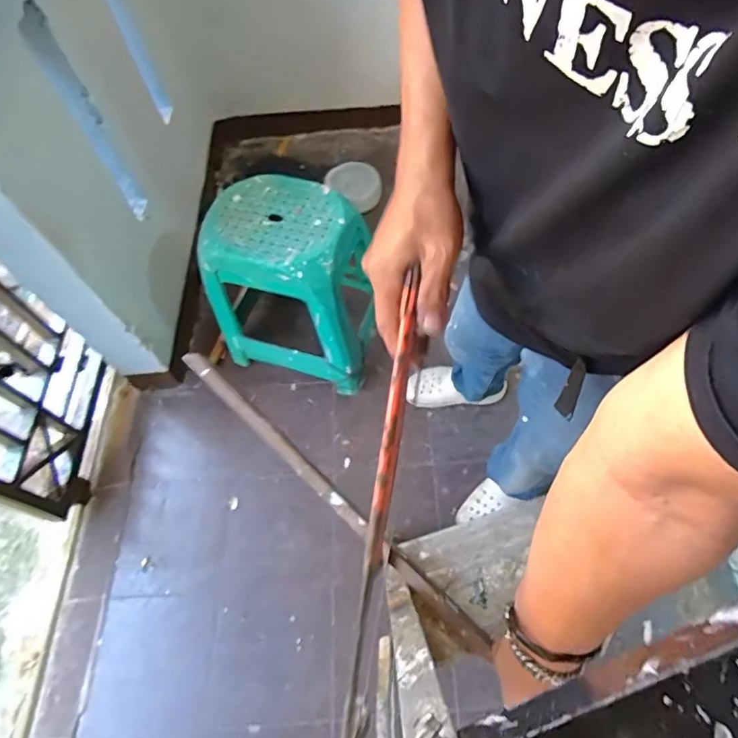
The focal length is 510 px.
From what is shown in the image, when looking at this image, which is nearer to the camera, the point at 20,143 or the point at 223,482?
the point at 20,143

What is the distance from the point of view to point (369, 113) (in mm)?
1855

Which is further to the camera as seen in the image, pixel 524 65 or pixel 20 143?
pixel 20 143

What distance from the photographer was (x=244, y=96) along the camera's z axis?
1.703 m

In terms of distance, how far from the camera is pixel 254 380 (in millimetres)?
1400

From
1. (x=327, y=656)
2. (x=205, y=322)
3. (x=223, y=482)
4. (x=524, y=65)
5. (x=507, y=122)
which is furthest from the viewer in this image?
(x=205, y=322)

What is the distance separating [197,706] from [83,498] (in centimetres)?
51.7

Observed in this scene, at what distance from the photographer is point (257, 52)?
1691 mm

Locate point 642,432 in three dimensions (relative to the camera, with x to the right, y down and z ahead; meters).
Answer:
(0.131, 0.030, 0.235)

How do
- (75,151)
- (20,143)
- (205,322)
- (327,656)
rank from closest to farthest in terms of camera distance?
(20,143)
(75,151)
(327,656)
(205,322)

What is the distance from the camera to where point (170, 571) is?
1.205 metres

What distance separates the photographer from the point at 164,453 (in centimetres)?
132.0

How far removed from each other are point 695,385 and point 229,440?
123.5cm

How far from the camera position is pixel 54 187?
0.942 m

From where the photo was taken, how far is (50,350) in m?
1.162

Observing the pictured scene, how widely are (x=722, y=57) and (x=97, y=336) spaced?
1.304 meters

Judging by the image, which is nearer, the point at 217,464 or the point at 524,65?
the point at 524,65

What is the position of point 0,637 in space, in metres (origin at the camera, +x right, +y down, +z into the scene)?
(-0.786, 0.571, 1.206)

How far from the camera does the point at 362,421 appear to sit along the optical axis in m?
1.330

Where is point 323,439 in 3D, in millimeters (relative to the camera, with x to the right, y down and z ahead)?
(-111, 175, 1312)

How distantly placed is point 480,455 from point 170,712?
0.824 m

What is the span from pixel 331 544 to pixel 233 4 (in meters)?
1.629

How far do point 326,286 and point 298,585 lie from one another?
0.659 meters
